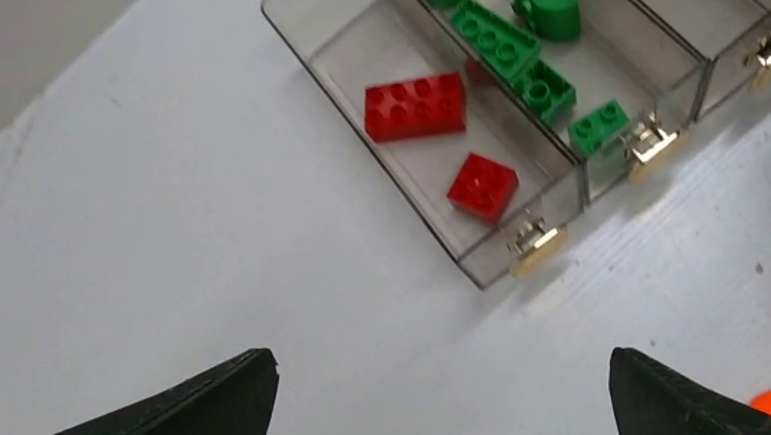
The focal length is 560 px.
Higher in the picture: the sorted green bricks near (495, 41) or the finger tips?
In the picture, the sorted green bricks near (495, 41) appears higher than the finger tips.
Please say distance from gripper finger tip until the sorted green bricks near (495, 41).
About 27.6 centimetres from the sorted green bricks near (495, 41).
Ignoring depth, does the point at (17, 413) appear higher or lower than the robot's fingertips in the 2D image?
In the 2D image, the point at (17, 413) appears lower than the robot's fingertips.
